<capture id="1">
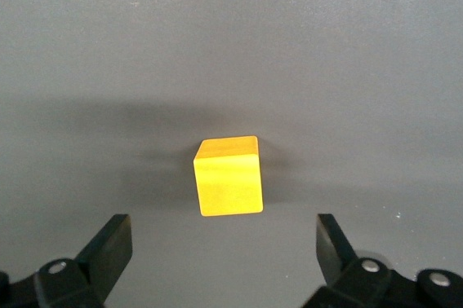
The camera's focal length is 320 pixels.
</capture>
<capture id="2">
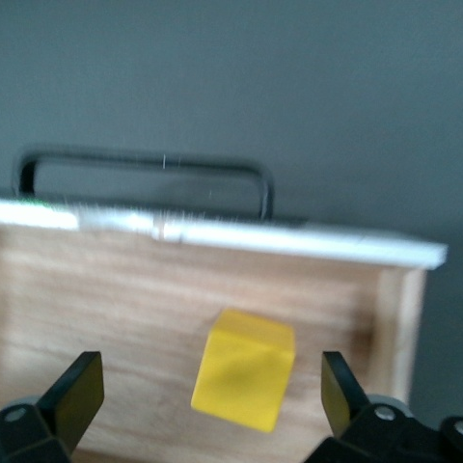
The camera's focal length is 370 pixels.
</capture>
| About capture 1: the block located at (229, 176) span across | 50 mm. |
